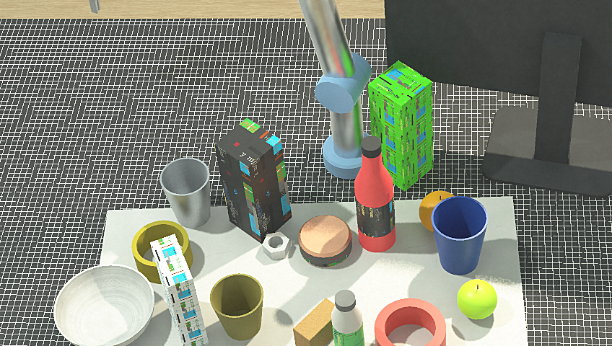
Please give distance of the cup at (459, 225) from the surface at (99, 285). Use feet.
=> 1.9
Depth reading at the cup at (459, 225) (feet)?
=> 6.8
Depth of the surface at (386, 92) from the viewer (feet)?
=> 6.7
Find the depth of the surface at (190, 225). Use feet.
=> 7.1
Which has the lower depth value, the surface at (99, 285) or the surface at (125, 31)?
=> surface at (99, 285)
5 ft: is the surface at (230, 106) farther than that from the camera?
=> yes
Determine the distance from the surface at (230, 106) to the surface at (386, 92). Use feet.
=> 1.3
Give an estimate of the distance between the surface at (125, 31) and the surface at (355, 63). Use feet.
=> 2.0
